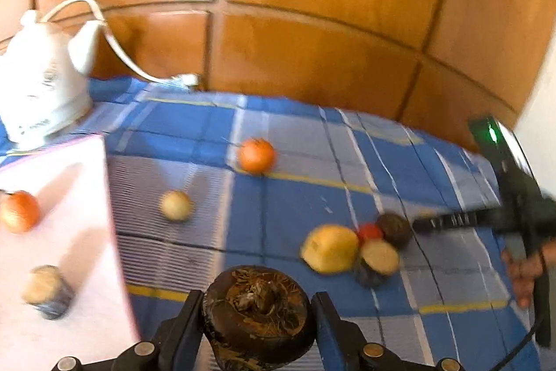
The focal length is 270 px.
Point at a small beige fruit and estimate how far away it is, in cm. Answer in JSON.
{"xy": [175, 203], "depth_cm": 21.6}
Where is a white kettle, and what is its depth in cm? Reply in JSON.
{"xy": [48, 102], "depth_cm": 24.8}
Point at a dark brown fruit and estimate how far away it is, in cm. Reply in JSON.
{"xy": [258, 317], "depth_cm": 9.4}
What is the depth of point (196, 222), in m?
0.233
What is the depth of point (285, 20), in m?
0.353
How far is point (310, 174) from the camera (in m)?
0.306
